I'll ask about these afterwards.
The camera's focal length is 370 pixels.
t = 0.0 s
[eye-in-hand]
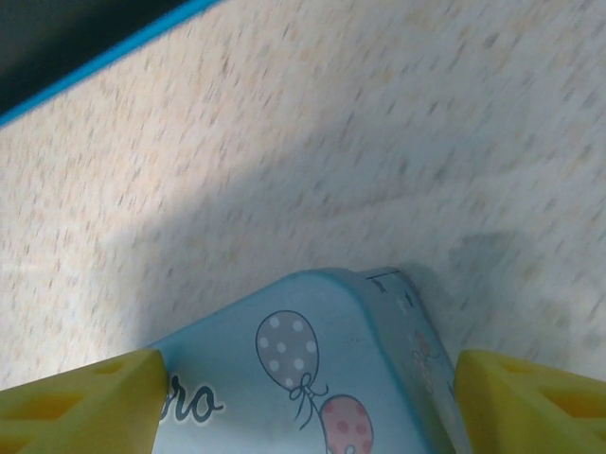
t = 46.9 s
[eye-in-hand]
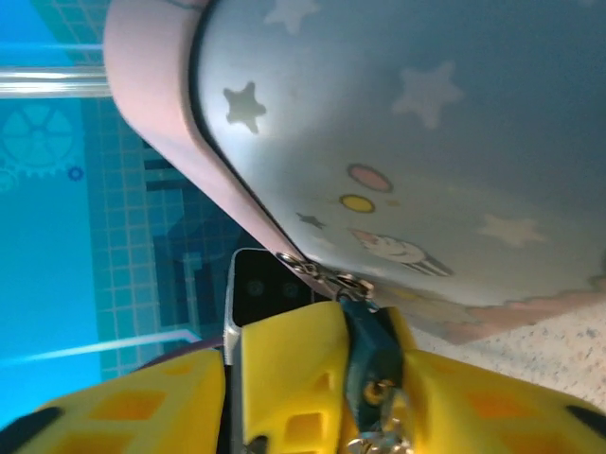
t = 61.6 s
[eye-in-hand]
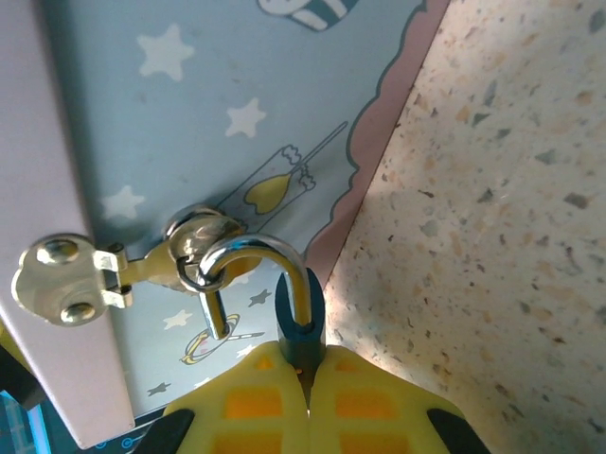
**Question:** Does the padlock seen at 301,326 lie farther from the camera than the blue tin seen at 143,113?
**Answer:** Yes

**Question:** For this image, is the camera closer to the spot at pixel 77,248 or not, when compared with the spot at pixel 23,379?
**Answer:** Yes

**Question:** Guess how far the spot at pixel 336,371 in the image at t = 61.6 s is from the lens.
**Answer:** Depth: 7.8 cm.

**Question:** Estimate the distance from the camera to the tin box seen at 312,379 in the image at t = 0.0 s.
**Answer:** Estimated at 8.0 cm.

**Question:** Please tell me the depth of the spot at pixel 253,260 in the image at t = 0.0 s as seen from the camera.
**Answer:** 17.5 cm, roughly.

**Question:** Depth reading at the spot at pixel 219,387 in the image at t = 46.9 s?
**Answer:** About 9.1 cm.

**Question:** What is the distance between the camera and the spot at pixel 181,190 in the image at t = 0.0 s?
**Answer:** I'd estimate 19.6 cm.

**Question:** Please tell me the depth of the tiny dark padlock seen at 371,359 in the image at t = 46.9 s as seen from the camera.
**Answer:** The depth is 8.3 cm.

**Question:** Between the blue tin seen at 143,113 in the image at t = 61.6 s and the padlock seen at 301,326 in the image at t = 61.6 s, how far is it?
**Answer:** Just about 5.2 cm.

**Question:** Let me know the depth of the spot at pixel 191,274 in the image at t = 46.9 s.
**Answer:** Estimated at 72.0 cm.

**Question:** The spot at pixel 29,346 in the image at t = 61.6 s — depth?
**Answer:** Maybe 7.9 cm.

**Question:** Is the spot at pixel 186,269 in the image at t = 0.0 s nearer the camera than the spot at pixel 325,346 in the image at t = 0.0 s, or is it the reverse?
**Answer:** That would be the spot at pixel 325,346 in the image at t = 0.0 s.

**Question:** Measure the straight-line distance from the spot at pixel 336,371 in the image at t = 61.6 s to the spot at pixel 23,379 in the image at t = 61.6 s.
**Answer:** About 23.6 cm.

